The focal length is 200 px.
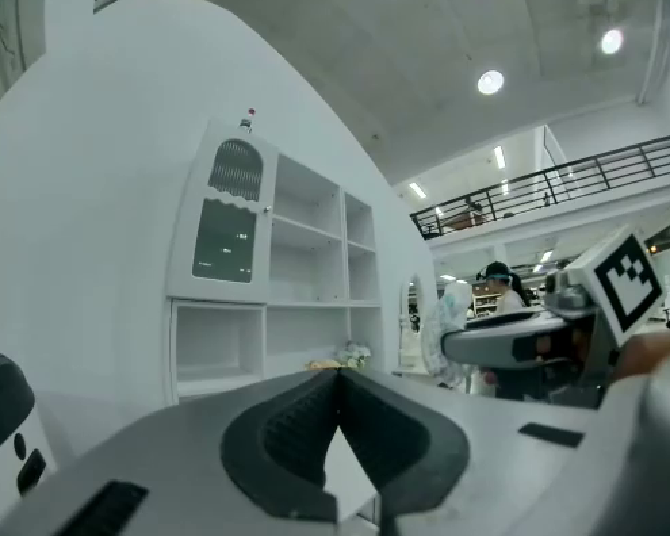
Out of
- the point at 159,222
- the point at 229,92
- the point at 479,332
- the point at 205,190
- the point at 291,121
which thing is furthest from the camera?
the point at 291,121

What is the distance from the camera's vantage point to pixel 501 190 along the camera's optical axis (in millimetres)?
3812

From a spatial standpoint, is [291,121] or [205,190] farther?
[291,121]

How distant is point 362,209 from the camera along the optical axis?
1.253 meters

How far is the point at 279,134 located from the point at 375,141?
4577 mm

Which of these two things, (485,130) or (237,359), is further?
(485,130)

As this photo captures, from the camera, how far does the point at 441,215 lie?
4557 millimetres

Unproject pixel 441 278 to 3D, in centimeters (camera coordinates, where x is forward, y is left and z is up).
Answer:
(565.3, -317.5, -30.8)

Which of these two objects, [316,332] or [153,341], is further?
[316,332]

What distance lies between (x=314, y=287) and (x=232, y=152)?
74.0cm

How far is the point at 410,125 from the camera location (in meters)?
4.259

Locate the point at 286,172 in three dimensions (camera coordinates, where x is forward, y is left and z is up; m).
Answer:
(0.918, 0.236, 0.464)

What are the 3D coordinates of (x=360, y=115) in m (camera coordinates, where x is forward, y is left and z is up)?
(4.129, -0.612, 3.608)

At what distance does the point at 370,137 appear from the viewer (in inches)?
182.00

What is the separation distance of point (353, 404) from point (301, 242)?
95.2cm

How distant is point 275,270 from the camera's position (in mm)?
967

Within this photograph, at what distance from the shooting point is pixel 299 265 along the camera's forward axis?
1.070 m

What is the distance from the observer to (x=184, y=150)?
71.0 centimetres

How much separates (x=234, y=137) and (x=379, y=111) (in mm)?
4912

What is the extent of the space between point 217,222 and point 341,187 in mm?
716

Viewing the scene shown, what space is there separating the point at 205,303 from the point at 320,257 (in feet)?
2.149

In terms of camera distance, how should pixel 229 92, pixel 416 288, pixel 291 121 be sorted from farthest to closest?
pixel 416 288 > pixel 291 121 > pixel 229 92

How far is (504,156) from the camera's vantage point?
4224 millimetres
